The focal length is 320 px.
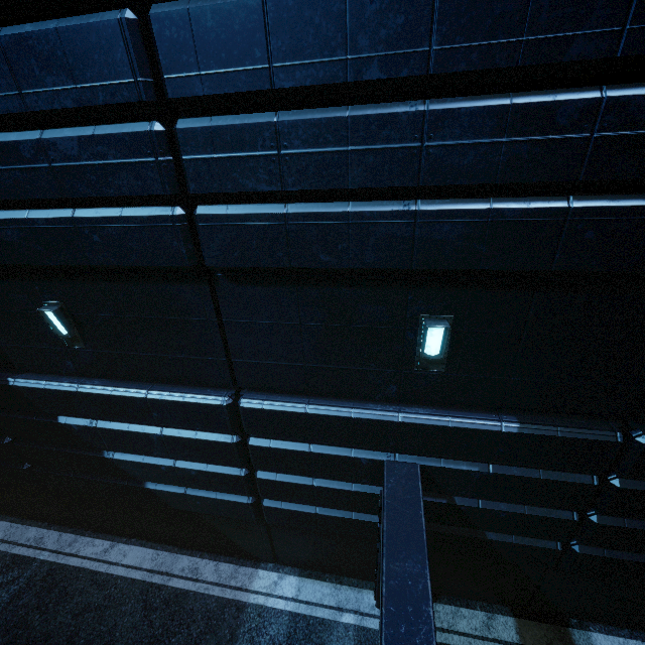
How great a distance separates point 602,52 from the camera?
2.70 metres

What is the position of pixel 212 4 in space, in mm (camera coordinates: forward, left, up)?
(3004, 1028, 2962)

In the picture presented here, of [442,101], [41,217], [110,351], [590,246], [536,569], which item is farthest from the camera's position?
[536,569]

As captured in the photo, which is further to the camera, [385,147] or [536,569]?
[536,569]

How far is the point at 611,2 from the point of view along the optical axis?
101 inches

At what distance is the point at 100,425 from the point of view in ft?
21.6

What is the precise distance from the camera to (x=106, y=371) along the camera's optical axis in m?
6.05

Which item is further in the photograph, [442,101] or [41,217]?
[41,217]

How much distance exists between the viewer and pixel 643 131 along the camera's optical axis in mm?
2896

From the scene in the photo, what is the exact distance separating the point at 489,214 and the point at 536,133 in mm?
780

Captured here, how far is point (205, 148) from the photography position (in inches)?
143

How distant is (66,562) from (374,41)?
1328 centimetres

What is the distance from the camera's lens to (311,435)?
559 centimetres

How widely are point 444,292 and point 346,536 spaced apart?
6196 mm

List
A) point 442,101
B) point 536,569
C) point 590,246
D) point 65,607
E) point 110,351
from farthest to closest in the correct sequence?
1. point 65,607
2. point 536,569
3. point 110,351
4. point 590,246
5. point 442,101

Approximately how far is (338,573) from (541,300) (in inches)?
323

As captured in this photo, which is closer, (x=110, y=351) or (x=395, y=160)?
(x=395, y=160)

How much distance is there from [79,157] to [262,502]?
6.81 metres

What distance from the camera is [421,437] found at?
5156 millimetres

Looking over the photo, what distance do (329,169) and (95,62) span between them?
8.86ft

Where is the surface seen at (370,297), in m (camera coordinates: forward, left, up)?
(4.38, -0.65, 0.33)

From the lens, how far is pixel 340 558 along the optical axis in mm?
7820

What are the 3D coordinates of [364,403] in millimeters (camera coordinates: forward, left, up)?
(5328, -691, -1340)
